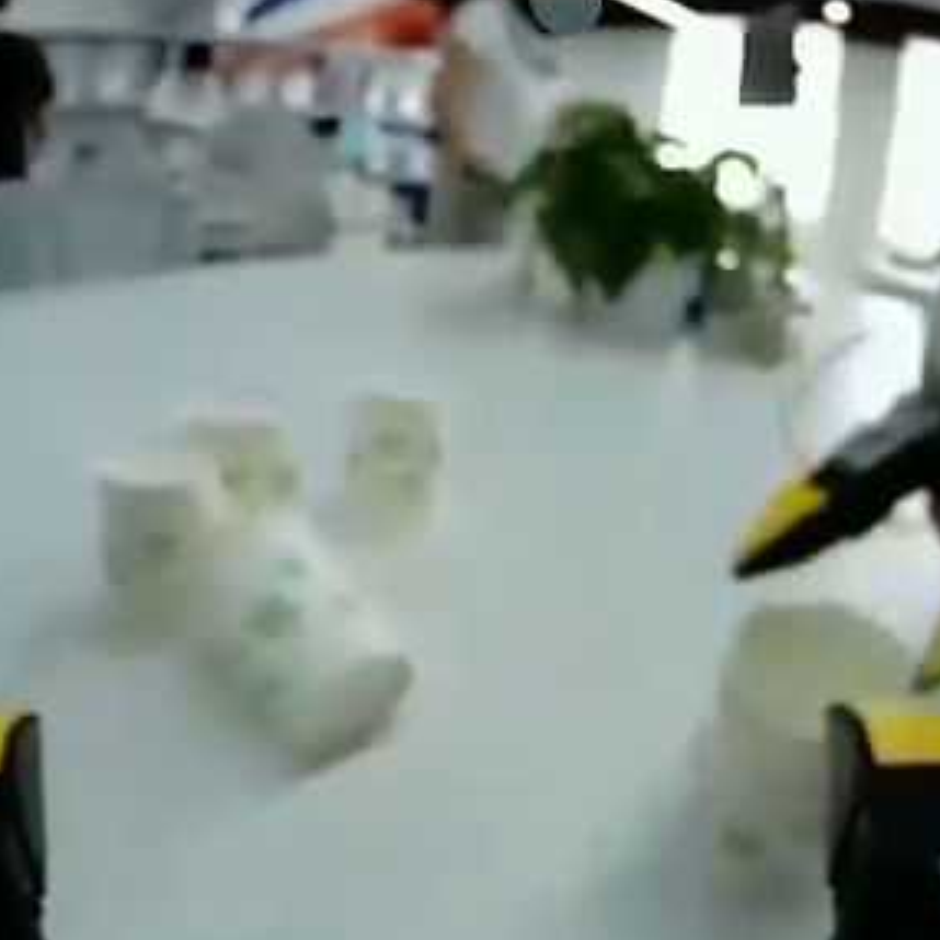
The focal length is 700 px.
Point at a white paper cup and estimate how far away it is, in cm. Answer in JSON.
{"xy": [392, 425], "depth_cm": 39.4}
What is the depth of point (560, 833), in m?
0.218
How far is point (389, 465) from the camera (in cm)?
40.3
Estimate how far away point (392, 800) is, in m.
0.231
